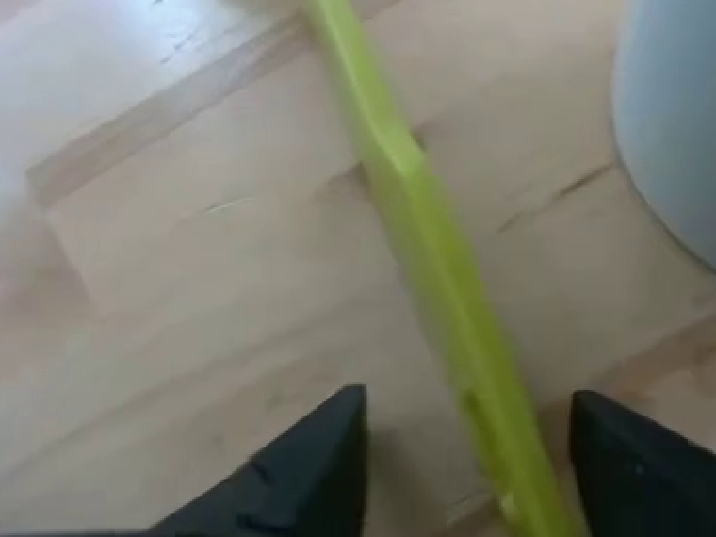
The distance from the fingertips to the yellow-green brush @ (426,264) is 2.9 centimeters.
